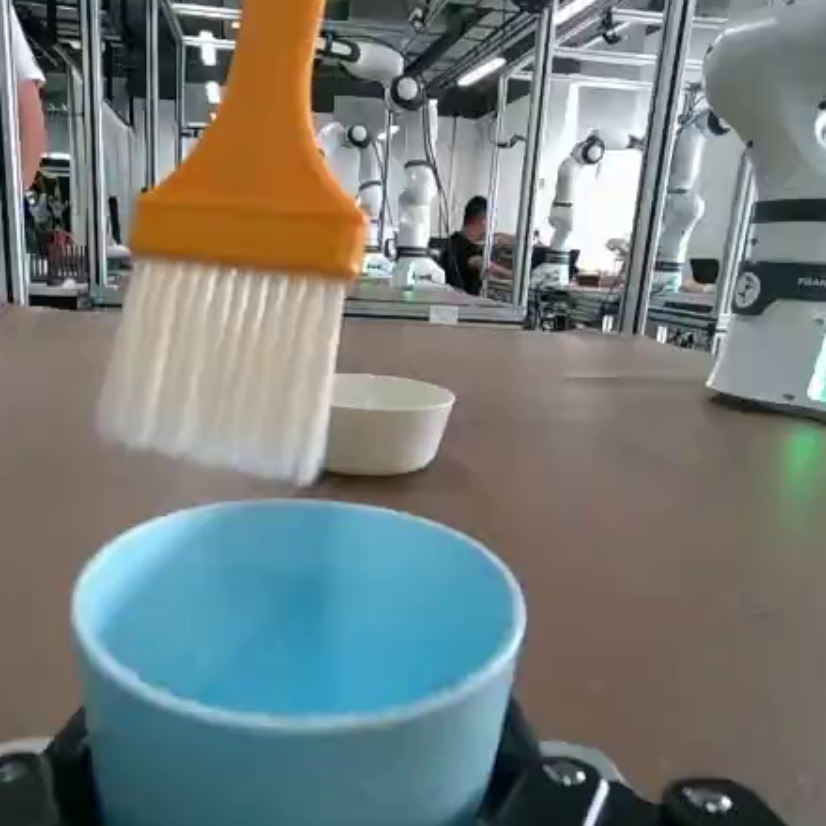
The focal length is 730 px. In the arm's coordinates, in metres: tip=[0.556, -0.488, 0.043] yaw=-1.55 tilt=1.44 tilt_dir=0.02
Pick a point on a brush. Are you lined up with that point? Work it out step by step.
Brush: at (239, 273)
Spot straight below the gripper: (312, 687)
Error right in the image ≈ -0.019 m
Error up in the image ≈ 0.021 m
Image right, in the arm's axes = (cos(yaw), sin(yaw)) = (cos(-1.55), sin(-1.55)) = (0.021, -1.000)
Image up, in the arm's axes = (-sin(yaw), cos(yaw)) = (1.000, 0.021)
Move = error right × image right + error up × image up = -0.019 × (0.021, -1.000) + 0.021 × (1.000, 0.021) = (0.021, 0.019) m
Target = tip + move = (0.556, -0.488) + (0.021, 0.019) = (0.577, -0.469) m
Length of the move = √(0.021² + 0.019²) = 0.028 m
Lined up (within 0.02 m)? 0.028 ≥ 0.02, so no
